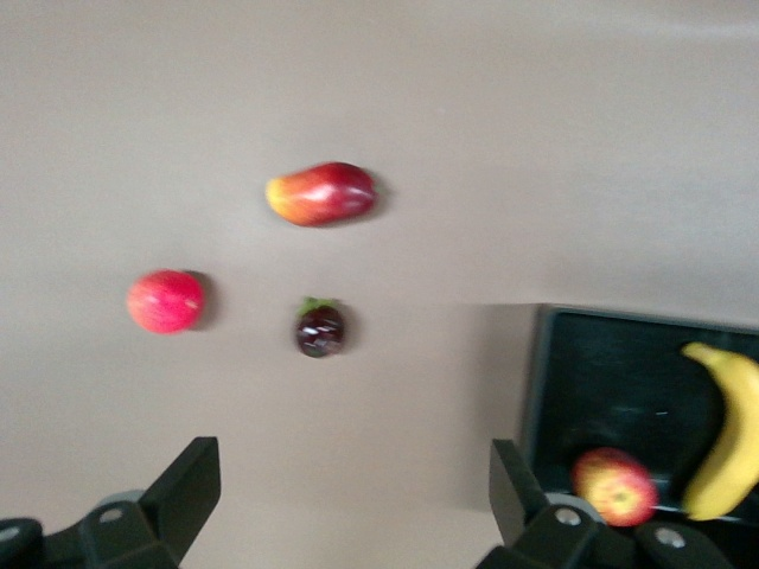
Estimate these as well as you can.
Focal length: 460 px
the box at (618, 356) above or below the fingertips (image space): above
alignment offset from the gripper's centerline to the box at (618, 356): right by 27 centimeters; down by 4 centimeters
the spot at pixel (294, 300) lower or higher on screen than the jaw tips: higher
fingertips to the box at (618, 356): 44 centimeters
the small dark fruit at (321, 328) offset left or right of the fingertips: left by 6 centimeters
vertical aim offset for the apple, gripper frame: down by 16 centimeters
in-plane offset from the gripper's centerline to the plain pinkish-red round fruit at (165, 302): left by 23 centimeters; up by 2 centimeters
